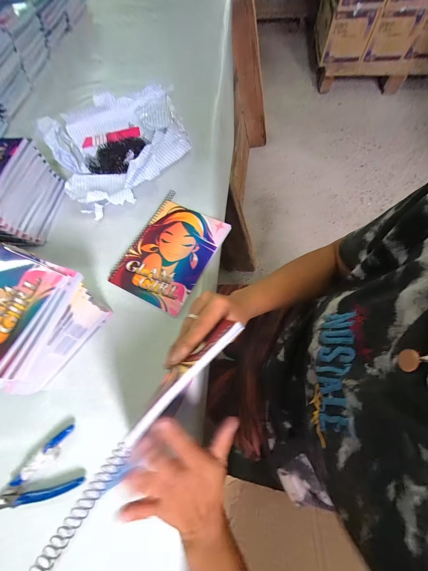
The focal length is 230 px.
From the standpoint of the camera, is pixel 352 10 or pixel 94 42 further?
pixel 352 10

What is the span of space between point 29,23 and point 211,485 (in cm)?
116.5

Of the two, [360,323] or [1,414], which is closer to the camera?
[360,323]

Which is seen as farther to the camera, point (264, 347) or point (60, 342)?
point (264, 347)

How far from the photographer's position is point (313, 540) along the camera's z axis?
39.9 centimetres

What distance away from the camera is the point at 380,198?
1379mm

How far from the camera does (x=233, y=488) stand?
447mm

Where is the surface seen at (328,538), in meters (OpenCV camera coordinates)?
(0.202, 0.444, 0.400)

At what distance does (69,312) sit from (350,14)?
2.273 metres

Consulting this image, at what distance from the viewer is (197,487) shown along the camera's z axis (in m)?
0.233

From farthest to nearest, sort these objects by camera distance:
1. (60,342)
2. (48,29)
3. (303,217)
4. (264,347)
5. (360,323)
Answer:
(303,217)
(48,29)
(264,347)
(60,342)
(360,323)

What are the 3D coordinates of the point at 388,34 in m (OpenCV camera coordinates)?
(1.113, -1.600, 1.452)

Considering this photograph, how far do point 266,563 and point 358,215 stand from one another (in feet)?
5.019

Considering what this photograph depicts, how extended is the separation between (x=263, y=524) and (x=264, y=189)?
150.6cm

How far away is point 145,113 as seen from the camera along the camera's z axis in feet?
1.516

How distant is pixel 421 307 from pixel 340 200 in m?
1.465

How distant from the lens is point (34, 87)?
668 millimetres

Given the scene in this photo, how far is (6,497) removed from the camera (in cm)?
29.0

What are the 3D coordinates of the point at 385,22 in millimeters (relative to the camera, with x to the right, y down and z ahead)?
(1051, -1607, 1393)

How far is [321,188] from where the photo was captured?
1439 mm

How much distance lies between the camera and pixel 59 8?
0.720 metres

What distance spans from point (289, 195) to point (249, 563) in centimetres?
152.5

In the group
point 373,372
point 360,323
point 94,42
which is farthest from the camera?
point 94,42
